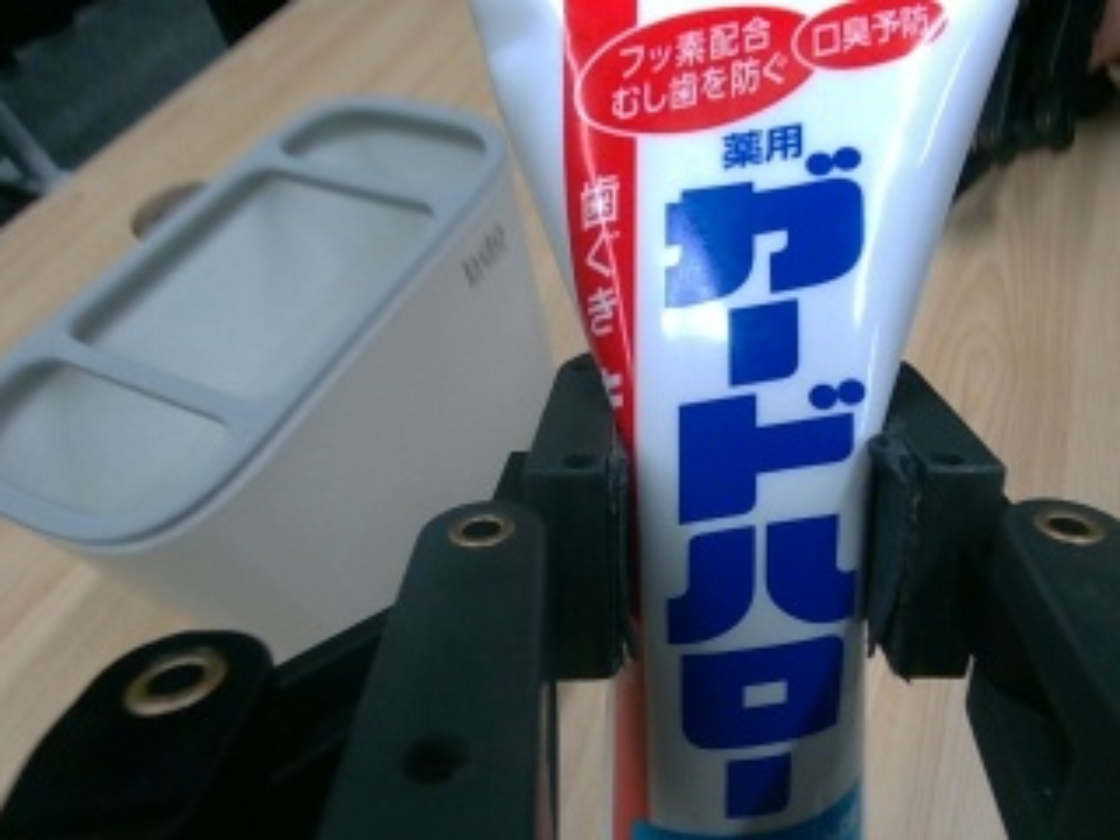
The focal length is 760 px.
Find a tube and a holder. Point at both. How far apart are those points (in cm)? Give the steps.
Tube: pixel (757, 404), depth: about 8.7 cm
Holder: pixel (232, 351), depth: about 21.8 cm
Difference across the image: about 13.8 cm
Depth difference = 21.8 - 8.7 = 13.1 cm
Straight-line distance = sqrt(difference across the image^2 + depth difference^2) = sqrt(13.8^2 + 13.1^2) = 19.0 cm
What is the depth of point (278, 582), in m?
0.179
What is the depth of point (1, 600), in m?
0.264
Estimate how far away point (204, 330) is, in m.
0.211
